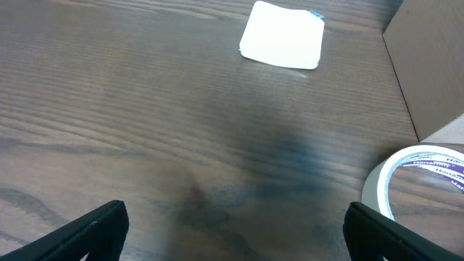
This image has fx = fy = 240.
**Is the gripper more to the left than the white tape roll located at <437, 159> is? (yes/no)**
Yes.

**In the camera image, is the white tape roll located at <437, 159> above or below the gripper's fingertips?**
Above.

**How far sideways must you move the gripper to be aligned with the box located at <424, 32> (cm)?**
Right by 15.8 cm.

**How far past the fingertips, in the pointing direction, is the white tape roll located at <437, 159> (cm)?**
7.3 cm.

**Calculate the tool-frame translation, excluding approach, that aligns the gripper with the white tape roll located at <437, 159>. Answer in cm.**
Right by 14.9 cm / down by 2.1 cm.

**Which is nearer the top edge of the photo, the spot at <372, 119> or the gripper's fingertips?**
The spot at <372, 119>.

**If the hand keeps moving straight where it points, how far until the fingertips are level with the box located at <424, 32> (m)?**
0.138 m.

